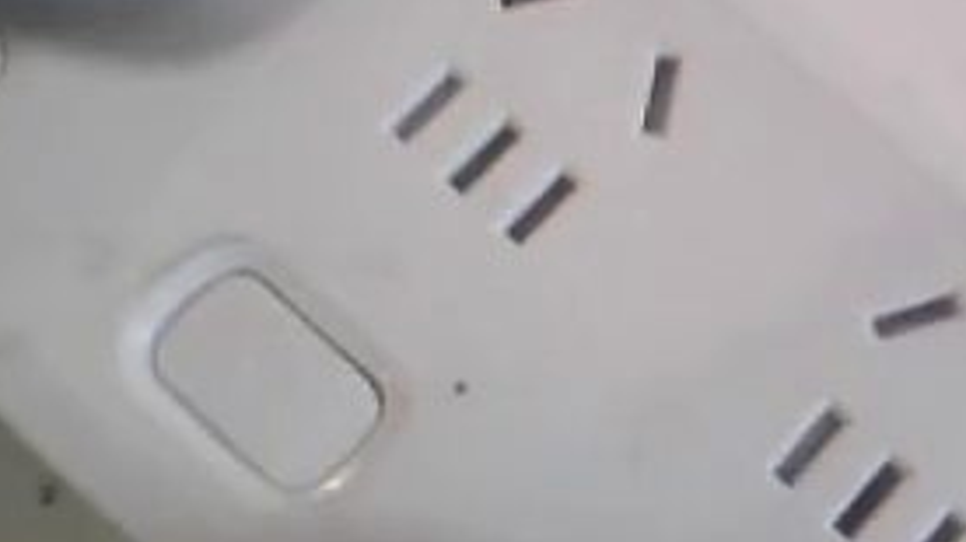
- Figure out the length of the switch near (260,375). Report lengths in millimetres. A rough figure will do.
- Roughly 19 mm at its longest.
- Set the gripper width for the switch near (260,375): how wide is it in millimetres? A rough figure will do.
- Around 11 mm across.
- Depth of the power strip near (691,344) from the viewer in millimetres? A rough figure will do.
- It's 144 mm away.
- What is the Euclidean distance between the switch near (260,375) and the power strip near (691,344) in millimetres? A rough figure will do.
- 35 mm or so.
